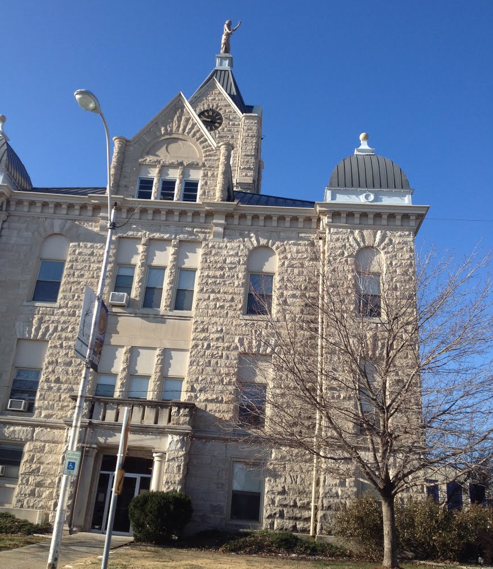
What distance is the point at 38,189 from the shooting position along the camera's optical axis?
25.3 m

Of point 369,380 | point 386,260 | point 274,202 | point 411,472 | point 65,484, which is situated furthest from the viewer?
point 274,202

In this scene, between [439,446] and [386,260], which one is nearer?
[439,446]

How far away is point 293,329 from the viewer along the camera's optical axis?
1787 centimetres

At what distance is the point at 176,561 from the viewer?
13388mm

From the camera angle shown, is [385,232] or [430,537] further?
[385,232]

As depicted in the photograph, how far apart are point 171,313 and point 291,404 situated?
21.8 feet

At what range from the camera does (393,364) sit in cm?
1494

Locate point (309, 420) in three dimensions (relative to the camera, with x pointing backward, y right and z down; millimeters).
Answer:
(-16242, 1799, 3880)

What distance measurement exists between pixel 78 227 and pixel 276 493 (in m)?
12.4

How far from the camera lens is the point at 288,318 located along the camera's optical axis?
20.1m

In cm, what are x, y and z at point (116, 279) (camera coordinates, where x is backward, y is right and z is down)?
(-2184, -499, -21)

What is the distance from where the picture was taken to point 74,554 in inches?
549

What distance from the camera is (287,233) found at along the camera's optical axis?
22.1 metres

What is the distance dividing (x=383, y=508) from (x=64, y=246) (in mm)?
15085

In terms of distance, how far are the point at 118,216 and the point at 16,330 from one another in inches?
225

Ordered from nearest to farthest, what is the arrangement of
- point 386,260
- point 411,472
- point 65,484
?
1. point 65,484
2. point 411,472
3. point 386,260

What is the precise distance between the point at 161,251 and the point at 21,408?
24.8 feet

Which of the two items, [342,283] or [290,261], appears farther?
[290,261]

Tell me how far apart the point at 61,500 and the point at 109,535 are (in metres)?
3.14

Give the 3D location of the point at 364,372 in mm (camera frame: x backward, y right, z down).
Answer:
(-14484, 3012, 2242)

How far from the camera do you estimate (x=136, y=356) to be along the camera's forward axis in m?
20.6

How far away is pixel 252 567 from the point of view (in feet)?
43.3
